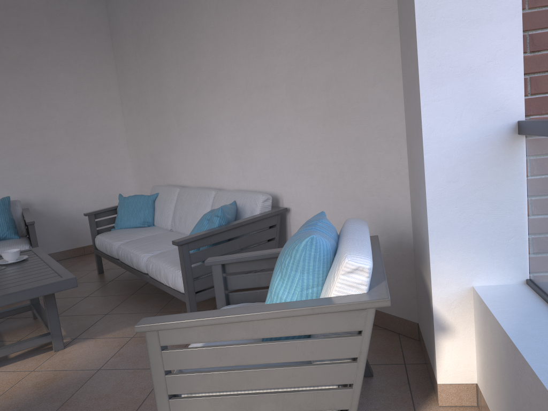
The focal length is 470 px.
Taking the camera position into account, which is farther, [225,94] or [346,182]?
[225,94]

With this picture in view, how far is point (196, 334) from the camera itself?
4.90 feet

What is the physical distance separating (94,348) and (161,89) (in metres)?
2.63

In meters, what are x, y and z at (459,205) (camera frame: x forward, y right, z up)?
(1.76, 0.69, 0.00)

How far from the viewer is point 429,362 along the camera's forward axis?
209 centimetres

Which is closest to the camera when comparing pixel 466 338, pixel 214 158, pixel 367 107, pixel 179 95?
pixel 466 338

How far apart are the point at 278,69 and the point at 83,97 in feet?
10.5

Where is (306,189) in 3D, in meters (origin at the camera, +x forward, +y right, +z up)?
(3.03, 0.21, 0.10)

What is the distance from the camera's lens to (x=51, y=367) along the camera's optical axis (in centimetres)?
265

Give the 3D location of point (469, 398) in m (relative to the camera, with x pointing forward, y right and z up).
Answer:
(1.88, 0.77, -0.76)

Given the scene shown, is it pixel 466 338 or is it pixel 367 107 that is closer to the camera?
pixel 466 338

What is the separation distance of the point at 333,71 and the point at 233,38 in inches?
42.8

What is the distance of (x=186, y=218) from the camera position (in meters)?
3.90

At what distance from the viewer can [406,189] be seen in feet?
7.78

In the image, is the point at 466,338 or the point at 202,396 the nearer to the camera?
the point at 202,396

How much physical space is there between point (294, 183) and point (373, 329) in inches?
41.2

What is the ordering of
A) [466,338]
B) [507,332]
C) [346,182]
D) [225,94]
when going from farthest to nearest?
[225,94] > [346,182] > [466,338] > [507,332]

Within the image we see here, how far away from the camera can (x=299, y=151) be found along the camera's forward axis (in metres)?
3.01

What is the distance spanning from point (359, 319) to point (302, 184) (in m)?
1.72

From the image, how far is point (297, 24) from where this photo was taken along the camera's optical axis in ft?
9.24

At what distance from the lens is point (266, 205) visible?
3.15 meters

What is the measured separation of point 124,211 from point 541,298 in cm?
368

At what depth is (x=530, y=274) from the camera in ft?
5.73
